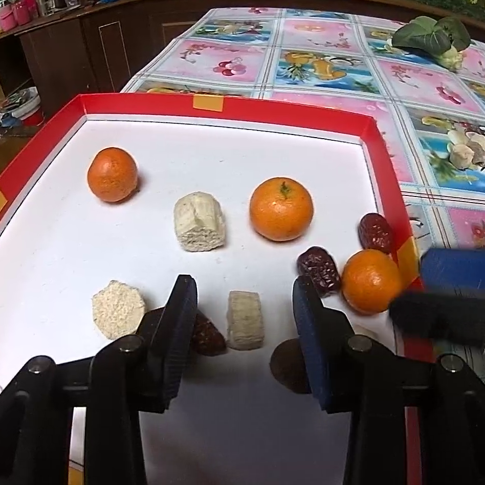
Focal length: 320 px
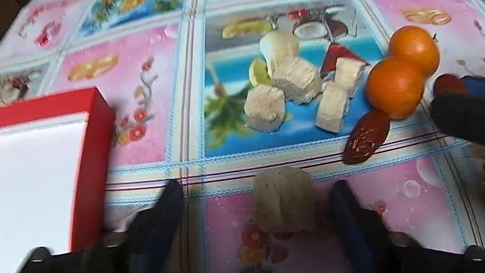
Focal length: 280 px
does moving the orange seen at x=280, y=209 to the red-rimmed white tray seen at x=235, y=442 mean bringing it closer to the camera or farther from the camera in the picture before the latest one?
closer
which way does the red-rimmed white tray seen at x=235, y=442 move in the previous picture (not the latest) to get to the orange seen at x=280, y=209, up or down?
up
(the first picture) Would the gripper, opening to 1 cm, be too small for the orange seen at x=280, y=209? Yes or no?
yes
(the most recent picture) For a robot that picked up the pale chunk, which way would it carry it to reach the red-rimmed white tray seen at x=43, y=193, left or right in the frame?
left
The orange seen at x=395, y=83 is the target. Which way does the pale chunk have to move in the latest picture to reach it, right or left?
right
